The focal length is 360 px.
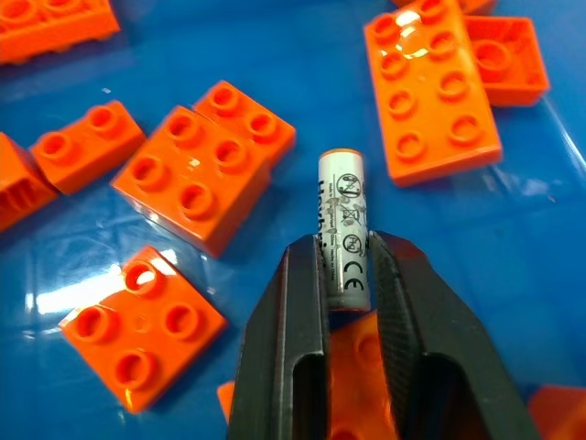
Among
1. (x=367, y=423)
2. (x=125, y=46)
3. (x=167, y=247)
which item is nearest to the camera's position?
(x=367, y=423)

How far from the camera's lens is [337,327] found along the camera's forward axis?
0.309ft

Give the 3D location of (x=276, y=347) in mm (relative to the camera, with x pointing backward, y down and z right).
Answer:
(-63, 22, -2)

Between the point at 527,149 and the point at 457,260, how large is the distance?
50 mm

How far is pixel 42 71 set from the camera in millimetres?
142

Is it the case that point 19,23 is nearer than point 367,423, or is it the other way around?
point 367,423

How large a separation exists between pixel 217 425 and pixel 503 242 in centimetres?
10.0

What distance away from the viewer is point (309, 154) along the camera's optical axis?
125mm

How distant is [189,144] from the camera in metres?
0.108

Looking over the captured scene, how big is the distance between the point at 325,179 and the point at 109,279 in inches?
2.90

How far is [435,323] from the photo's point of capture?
63 mm

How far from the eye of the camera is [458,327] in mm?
63

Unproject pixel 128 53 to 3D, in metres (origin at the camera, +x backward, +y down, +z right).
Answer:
(-0.145, -0.067, -0.065)

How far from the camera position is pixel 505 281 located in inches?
4.27

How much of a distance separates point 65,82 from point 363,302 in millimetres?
139

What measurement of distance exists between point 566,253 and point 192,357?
0.383ft

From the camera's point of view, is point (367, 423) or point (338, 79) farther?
point (338, 79)

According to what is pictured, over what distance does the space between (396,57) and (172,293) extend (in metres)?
0.104

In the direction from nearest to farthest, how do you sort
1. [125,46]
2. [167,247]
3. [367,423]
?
[367,423] → [167,247] → [125,46]

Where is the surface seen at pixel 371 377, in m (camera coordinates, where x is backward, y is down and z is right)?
(-0.090, 0.039, 0.021)

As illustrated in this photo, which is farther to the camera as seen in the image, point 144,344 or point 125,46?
point 125,46

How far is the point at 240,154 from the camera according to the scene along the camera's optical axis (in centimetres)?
10.7

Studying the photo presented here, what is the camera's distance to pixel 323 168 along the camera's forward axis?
4.40 inches
